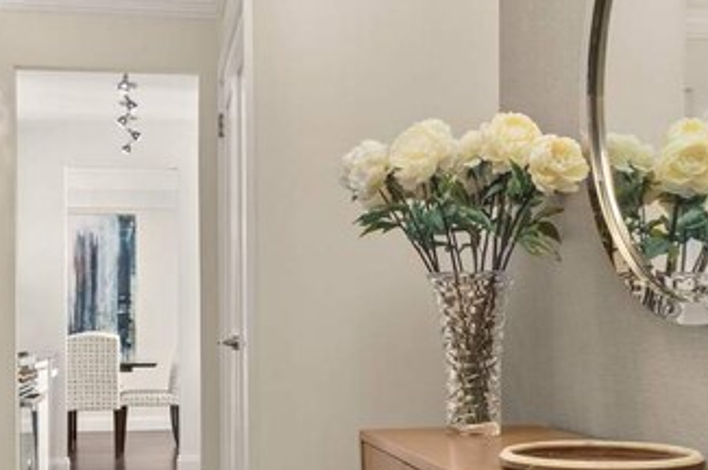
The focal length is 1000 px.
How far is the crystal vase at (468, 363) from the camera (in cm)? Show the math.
Edge pixels: (468, 272), (468, 433)
True size ≈ 32.8 cm
Apparent size = 433 - 272 = 161 px
Distance from the camera = focal length × true size / apparent size = 1000 × 32.8 / 161 = 203.7 cm
